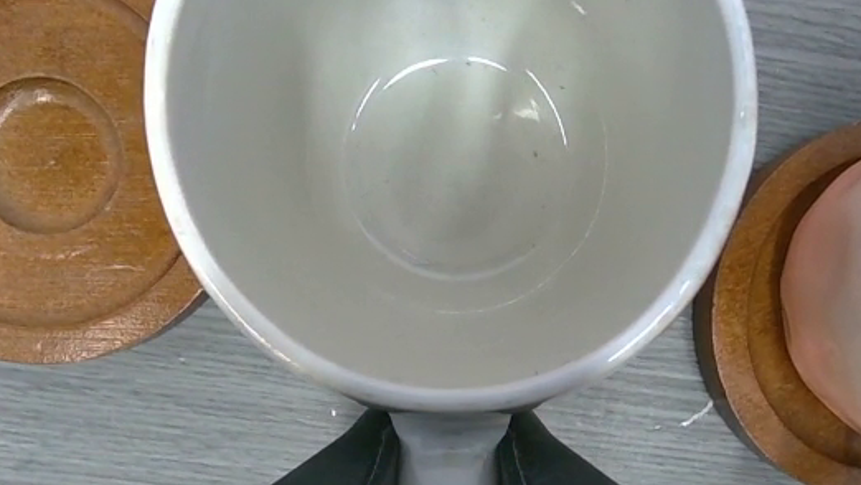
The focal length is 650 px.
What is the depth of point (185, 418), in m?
0.183
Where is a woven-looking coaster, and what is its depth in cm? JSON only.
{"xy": [759, 393], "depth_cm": 18.0}
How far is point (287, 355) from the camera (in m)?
0.090
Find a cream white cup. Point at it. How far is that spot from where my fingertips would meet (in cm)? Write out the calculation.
Where the fingertips would meet: at (450, 395), depth ≈ 14.9 cm
Cream white cup: at (452, 141), depth ≈ 15.4 cm
Forward = object depth - fingertip depth = 15.4 - 14.9 = 0.5 cm
Right of the fingertips ≈ 0.1 cm
Down from the fingertips ≈ -6.0 cm
Total distance = √(forward² + right² + down²) = √(0.5² + 0.1² + (-6.0)²) = 6.0 cm
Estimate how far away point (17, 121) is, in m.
0.170
